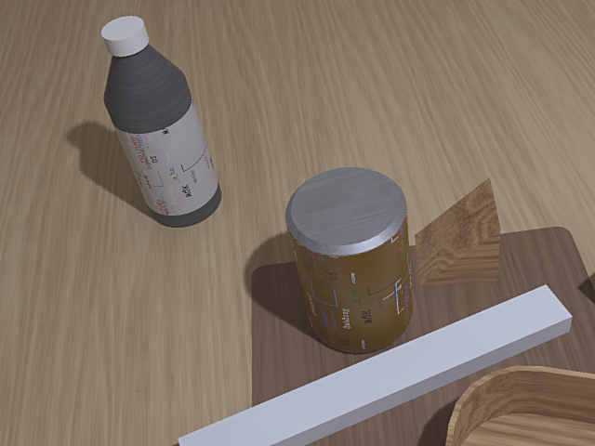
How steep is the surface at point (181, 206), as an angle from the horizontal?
90°
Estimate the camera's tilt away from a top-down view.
44°
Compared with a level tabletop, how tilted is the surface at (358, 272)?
90°
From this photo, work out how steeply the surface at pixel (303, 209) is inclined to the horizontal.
0°
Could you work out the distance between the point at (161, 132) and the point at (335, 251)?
186 mm
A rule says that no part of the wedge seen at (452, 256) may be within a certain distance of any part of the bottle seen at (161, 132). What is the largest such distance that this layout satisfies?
168 mm
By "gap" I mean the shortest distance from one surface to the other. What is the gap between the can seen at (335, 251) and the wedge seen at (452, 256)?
12 mm
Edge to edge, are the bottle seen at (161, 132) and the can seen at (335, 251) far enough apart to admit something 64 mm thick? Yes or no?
yes
